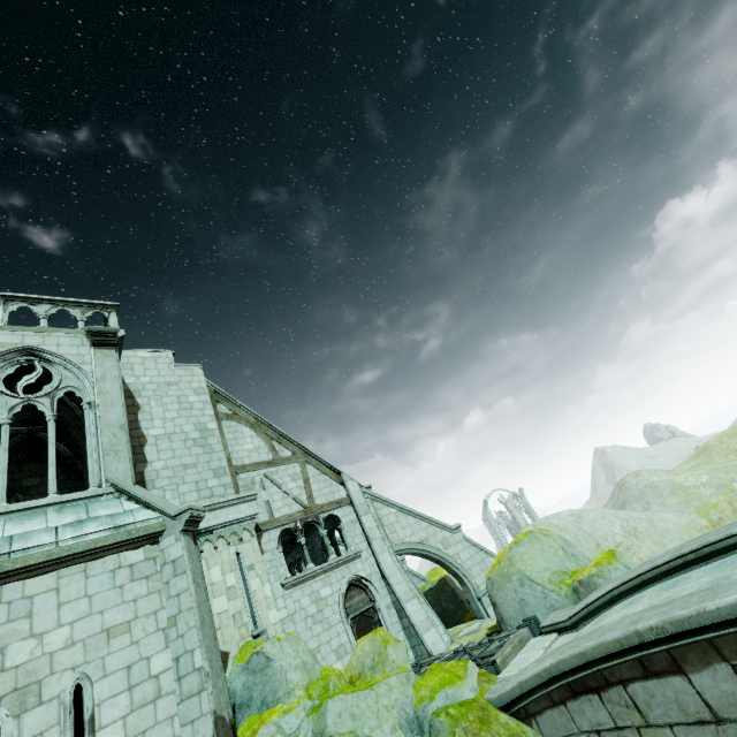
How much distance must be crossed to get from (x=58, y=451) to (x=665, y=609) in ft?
57.8

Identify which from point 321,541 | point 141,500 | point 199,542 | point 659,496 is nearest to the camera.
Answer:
point 141,500

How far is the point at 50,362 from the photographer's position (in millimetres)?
10125

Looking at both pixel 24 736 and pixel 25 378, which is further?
pixel 25 378

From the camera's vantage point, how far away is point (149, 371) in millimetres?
14398

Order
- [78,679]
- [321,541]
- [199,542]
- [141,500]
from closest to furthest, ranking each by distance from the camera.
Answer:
1. [78,679]
2. [141,500]
3. [199,542]
4. [321,541]

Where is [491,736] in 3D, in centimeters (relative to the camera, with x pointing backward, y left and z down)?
(-622, -207, 621)

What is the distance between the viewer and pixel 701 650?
15.4 ft

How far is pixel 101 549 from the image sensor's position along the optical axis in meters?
7.21

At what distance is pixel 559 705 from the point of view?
6.03 metres

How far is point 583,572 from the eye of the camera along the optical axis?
10.2 meters

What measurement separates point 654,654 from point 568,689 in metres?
1.65

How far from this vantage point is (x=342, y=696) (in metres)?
7.12

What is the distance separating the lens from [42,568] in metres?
6.66

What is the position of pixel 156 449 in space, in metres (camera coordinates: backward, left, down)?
(-12.63, 7.28, 2.78)

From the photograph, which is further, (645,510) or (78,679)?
(645,510)

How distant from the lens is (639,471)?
4794 cm

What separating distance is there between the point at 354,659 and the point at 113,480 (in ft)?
22.8

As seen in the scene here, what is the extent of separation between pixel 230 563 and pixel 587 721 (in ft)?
30.9

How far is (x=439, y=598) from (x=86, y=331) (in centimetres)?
1905

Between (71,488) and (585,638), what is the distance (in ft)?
53.7

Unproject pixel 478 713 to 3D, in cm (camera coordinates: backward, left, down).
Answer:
(-663, -198, 620)
